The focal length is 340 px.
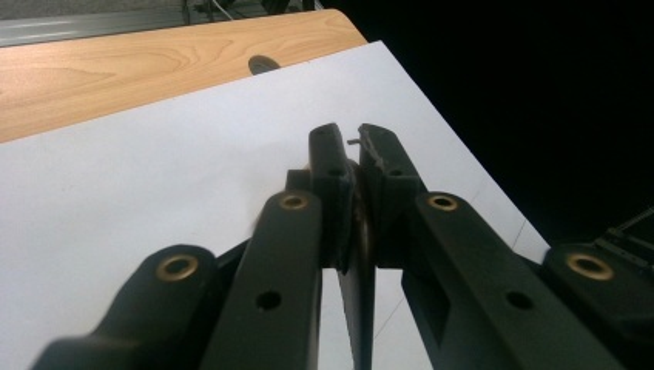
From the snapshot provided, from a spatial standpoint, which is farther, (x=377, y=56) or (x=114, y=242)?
(x=377, y=56)

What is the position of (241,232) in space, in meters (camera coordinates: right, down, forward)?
(-0.076, 0.041, 0.296)

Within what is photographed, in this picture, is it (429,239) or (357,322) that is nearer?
(429,239)

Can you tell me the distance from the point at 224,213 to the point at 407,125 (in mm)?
319

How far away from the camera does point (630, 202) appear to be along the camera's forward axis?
1.001 m

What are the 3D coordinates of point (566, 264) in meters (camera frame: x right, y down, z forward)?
(0.046, 0.015, 0.063)

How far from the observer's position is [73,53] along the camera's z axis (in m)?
0.310

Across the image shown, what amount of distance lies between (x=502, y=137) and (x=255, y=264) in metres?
1.214

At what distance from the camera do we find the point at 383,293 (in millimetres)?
344

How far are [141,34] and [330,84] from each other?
229 millimetres

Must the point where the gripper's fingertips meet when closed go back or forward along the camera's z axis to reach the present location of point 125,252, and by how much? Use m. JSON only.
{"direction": "forward", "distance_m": 0.135}

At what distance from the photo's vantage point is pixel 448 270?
6.4 cm

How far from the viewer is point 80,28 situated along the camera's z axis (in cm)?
100.4

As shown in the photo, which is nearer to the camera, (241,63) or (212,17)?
(241,63)

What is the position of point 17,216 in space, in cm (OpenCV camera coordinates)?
(-20.5, 2.1, 22.0)

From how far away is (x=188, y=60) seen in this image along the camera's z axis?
375 mm

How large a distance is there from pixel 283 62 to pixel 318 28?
128 mm

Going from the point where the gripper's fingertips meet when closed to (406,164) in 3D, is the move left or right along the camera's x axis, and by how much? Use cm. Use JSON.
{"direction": "right", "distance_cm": 1.7}

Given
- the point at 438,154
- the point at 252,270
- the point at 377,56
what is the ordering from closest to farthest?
the point at 252,270 < the point at 438,154 < the point at 377,56

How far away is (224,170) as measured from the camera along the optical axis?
31.4 cm

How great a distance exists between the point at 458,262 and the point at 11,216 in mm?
280

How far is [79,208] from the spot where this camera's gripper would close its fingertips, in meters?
0.227

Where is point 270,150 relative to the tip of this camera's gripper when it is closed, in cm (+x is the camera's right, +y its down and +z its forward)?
(-6.4, -3.2, 24.6)

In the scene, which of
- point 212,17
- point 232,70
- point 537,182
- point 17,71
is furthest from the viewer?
point 212,17

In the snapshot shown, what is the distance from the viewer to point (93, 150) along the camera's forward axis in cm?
26.3

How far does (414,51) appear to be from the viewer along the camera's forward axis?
3.729 ft

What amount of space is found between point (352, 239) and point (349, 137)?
0.341 meters
